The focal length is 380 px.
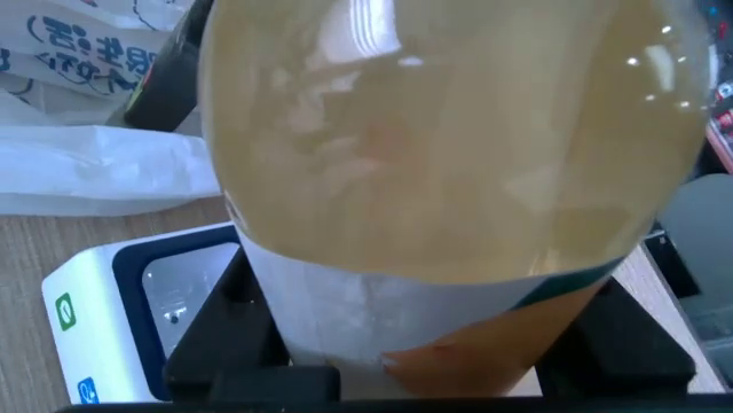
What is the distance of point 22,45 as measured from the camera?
251mm

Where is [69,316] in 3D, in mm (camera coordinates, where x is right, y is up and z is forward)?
(-190, -72, 239)

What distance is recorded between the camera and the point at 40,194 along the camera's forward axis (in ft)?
0.693

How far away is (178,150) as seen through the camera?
0.242 metres

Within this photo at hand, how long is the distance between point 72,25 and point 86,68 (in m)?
0.033

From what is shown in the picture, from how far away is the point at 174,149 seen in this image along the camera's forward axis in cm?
24.0

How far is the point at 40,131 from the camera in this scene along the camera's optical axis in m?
0.196

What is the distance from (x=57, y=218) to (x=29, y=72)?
102 millimetres

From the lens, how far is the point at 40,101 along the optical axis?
25.7cm

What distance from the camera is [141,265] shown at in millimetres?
260

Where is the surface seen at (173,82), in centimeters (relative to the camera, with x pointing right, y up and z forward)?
(-13.6, 8.7, 26.5)

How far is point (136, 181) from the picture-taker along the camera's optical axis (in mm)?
233

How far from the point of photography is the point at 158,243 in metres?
0.268

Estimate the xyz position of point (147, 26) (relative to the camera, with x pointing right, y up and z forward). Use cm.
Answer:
(-19.1, 15.5, 32.7)

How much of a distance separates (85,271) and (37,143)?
0.279 ft
